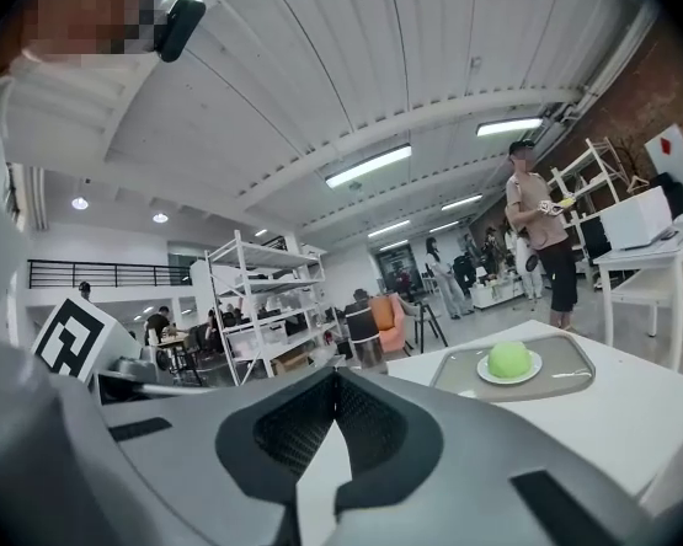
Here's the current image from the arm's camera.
estimated depth of point <249, 146>:
1.8 m
point <262, 118> vs point <409, 122> closest:
point <262, 118>
measured depth of point <261, 262>:
2.7 m
point <195, 153> z distance from camera:
1.5 m
depth difference (point <426, 170> farther than point <345, 133>):
1.2 m
point <345, 133> / point <262, 118> distance:
1.0 m
3D distance between point <409, 122> and point <249, 146>:
1.9 m
